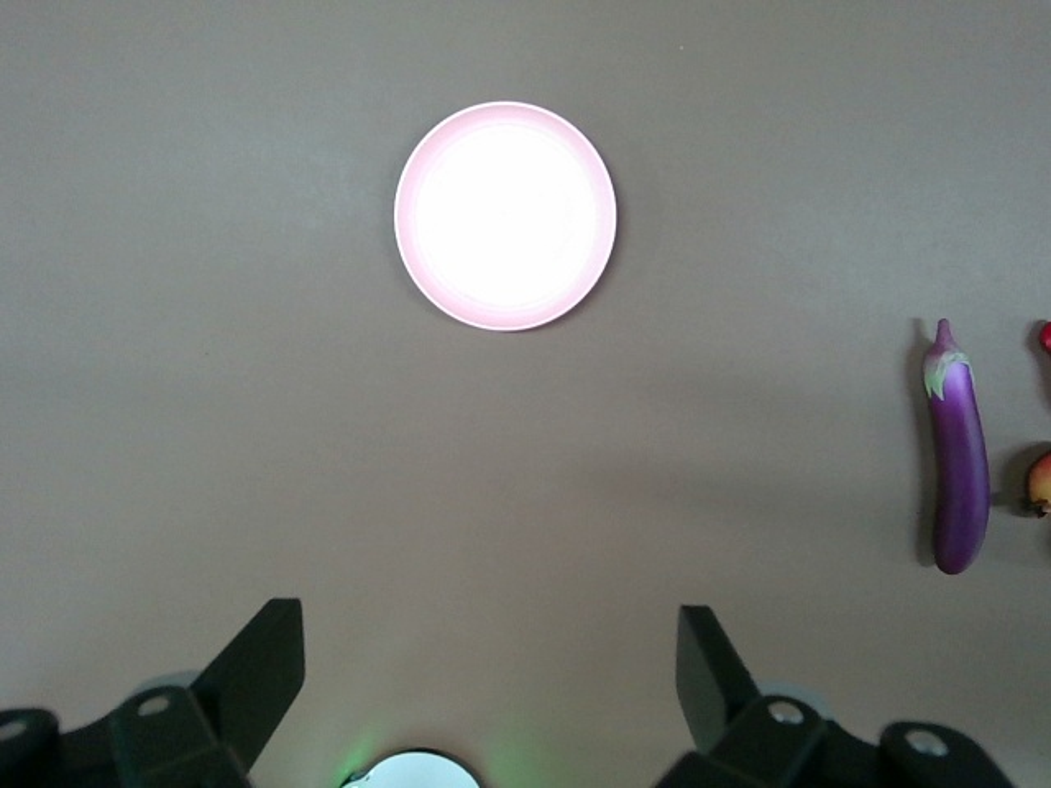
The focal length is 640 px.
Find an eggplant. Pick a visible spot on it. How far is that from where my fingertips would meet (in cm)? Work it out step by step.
Where the fingertips would meet: pixel (490, 641), depth ≈ 16.4 cm
Eggplant: pixel (961, 513), depth ≈ 59.7 cm
Forward = object depth - fingertip depth = 59.7 - 16.4 = 43.3 cm
Right of the fingertips ≈ 41.8 cm
Down from the fingertips ≈ 4.4 cm
Total distance = √(forward² + right² + down²) = √(43.3² + 41.8² + 4.4²) = 60.3 cm
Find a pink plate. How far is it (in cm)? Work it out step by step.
Pixel: (504, 206)
Edge pixels: (504, 102), (504, 329)
Apparent span = 329 - 102 = 227 px
True span ≈ 19.6 cm
Depth = focal length · true span / apparent span = 640 · 19.6 / 227 = 55.3 cm
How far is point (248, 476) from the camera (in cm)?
64.7
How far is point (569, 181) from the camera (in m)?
0.570
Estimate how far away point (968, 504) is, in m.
0.592
